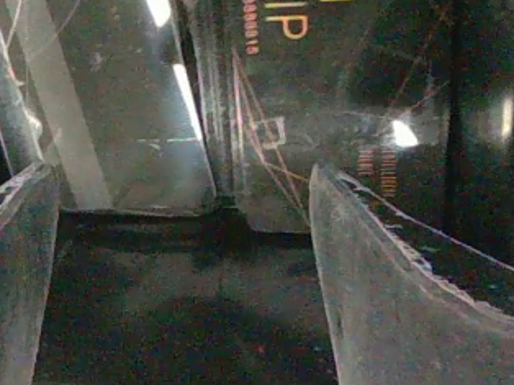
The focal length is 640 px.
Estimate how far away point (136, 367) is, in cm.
15.5
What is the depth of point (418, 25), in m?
0.155
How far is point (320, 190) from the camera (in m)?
0.136
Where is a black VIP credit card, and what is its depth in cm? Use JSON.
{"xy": [338, 28], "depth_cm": 16.0}
